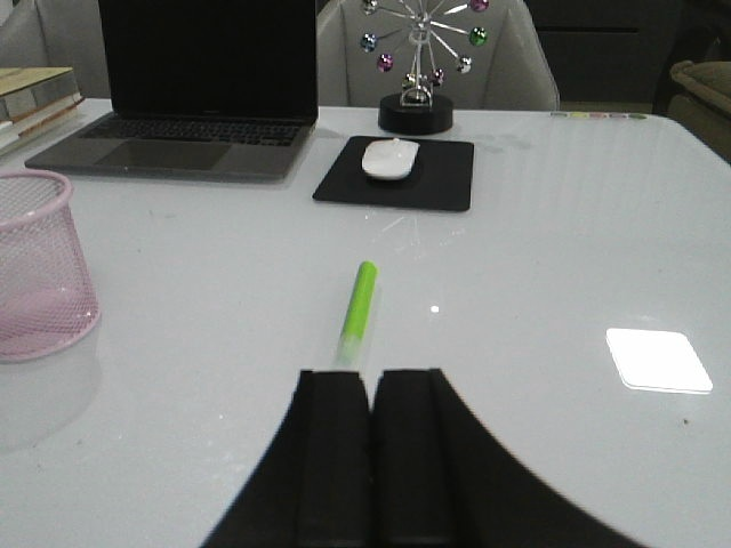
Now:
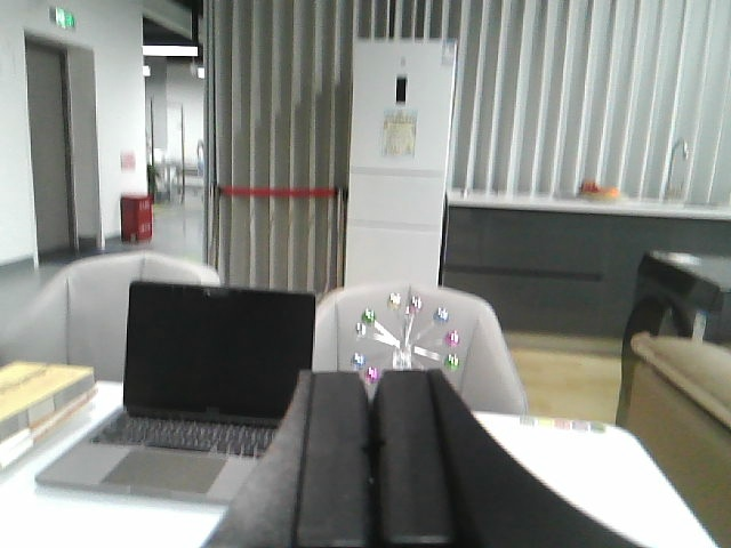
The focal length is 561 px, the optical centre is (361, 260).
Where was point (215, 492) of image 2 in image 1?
[219, 168]
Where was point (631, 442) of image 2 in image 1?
[673, 126]
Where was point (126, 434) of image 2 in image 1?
[119, 130]
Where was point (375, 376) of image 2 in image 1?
[389, 63]
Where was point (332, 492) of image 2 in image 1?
on the gripper
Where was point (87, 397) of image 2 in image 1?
[74, 104]
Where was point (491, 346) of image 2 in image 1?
[522, 42]
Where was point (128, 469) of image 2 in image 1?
[123, 155]
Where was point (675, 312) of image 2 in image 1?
[722, 41]
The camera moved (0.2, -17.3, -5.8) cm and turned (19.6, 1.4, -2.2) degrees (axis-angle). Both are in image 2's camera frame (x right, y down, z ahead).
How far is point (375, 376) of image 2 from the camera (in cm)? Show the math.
Same point in image 1: (389, 63)
Lens distortion: small
With the camera's turn undone = (389, 63) rotated by (-19.6, -1.4, 2.2) degrees = (377, 263)
Disparity in y = 263 - 376 = -113 px
Pixels from centre = 263 - 260 = 3 px
Depth = (focal length * move down - pixels from centre * move ahead) / disparity = (561 * (-17.3) - 3 * (-5.8)) / (-113) = (-9705.3 - (-17.4)) / (-113) = -9687.9 / (-113) = 85.7 cm
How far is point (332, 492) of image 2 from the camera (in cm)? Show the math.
Same point in image 1: it moves with the camera, so can't triangulate
Estimated depth: about 8.1 cm
